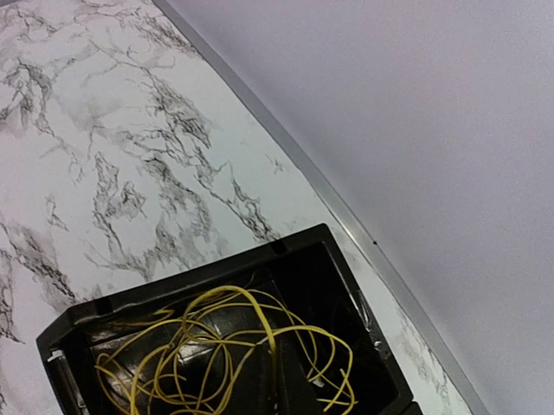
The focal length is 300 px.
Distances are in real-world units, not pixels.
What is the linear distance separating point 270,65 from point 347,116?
10.9cm

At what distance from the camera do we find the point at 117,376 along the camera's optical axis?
15.1 cm

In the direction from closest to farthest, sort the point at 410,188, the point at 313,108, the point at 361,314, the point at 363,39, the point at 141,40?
the point at 361,314 < the point at 363,39 < the point at 410,188 < the point at 313,108 < the point at 141,40

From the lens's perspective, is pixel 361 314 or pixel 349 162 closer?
pixel 361 314

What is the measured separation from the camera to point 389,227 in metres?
0.273

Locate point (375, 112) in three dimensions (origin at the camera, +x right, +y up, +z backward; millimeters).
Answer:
(89, 78, -235)

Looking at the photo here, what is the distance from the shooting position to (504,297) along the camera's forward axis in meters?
0.196

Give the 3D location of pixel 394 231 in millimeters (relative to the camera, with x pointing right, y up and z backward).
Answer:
(119, -25, -270)

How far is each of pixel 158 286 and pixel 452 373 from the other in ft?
0.998

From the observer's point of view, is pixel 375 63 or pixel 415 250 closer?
pixel 375 63

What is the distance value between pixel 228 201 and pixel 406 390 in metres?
0.192

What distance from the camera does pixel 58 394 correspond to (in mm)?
111

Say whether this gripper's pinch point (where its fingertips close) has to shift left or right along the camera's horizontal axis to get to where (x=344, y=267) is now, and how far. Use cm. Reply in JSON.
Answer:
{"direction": "right", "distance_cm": 4.0}

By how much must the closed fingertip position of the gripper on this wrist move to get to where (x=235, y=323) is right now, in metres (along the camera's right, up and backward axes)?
(-0.025, -0.030, -0.102)

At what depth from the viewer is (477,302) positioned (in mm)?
220

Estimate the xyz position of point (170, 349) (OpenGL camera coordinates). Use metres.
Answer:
(-0.064, -0.093, -0.171)

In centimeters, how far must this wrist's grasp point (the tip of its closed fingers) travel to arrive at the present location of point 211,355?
10.4

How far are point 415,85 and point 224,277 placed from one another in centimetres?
19.2

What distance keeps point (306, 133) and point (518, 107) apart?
0.207 metres

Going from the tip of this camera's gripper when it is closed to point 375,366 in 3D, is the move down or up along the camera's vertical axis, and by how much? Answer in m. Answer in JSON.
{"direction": "down", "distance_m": 0.038}

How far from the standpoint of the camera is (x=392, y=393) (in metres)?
0.134

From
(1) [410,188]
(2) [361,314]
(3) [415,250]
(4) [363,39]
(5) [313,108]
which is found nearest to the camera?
(2) [361,314]

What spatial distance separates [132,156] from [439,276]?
0.298m

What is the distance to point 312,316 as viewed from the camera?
18.4 cm

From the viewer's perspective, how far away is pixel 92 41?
0.287 metres

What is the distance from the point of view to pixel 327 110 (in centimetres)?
27.2
